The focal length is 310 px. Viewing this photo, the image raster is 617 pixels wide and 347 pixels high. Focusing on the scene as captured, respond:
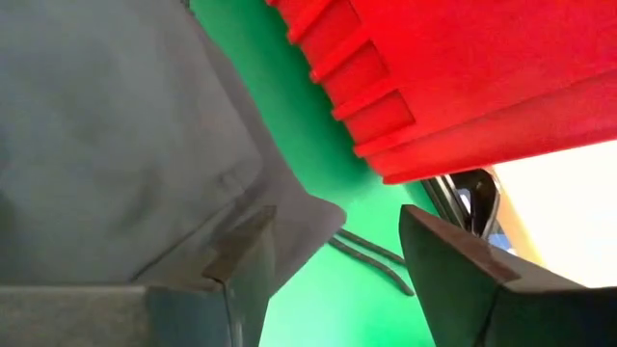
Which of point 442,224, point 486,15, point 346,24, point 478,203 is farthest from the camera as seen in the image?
point 478,203

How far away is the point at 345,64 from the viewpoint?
20.1cm

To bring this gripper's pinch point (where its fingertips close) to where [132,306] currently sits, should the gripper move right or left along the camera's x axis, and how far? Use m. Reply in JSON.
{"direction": "left", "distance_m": 0.030}

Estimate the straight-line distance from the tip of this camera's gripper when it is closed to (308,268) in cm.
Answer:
12.9

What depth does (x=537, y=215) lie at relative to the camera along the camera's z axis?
347 millimetres

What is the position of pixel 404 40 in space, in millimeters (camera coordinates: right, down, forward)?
(51, -71, 165)

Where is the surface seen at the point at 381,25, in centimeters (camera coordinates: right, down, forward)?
(4.0, -8.1, 16.9)

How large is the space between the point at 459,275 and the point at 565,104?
0.371ft

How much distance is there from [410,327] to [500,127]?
18.9 centimetres

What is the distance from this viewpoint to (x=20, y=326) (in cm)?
3.5

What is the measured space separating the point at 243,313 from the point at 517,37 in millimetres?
151

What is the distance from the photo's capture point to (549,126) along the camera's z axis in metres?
0.143

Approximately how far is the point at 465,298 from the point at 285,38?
24.3cm

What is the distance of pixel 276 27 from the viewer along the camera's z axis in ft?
0.840

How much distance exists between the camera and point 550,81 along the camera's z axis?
5.21 inches

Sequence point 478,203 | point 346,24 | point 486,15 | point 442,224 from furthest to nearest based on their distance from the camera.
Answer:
point 478,203, point 346,24, point 486,15, point 442,224

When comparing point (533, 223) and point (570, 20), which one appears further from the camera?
point (533, 223)

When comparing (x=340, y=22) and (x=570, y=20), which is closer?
(x=570, y=20)

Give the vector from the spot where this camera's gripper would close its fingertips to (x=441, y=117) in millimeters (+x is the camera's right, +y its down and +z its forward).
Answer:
(63, -50, 64)

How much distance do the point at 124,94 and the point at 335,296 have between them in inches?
7.62

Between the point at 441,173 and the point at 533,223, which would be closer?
the point at 441,173

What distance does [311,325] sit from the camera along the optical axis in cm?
22.1

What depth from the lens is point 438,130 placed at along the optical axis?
178 mm

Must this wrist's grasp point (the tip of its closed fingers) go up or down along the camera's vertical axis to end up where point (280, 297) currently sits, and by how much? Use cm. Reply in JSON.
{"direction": "down", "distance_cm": 6.6}

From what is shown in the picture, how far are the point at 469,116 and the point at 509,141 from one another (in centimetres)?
2.4

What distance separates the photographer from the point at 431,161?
0.198 m

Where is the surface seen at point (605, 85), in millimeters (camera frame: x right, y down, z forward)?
(118, -35, 123)
